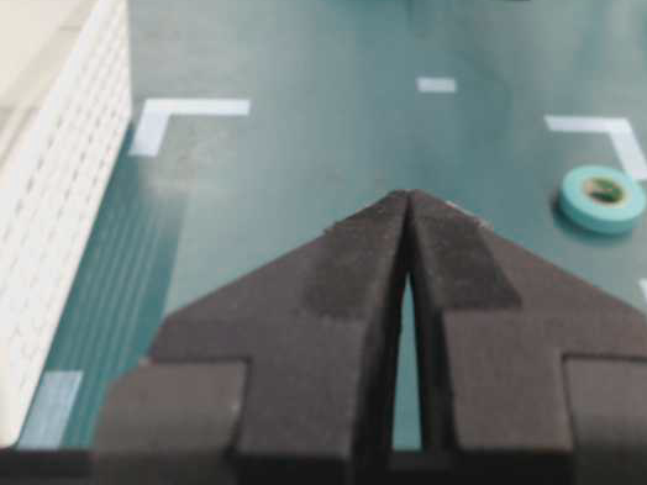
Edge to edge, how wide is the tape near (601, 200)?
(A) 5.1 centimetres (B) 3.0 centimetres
A
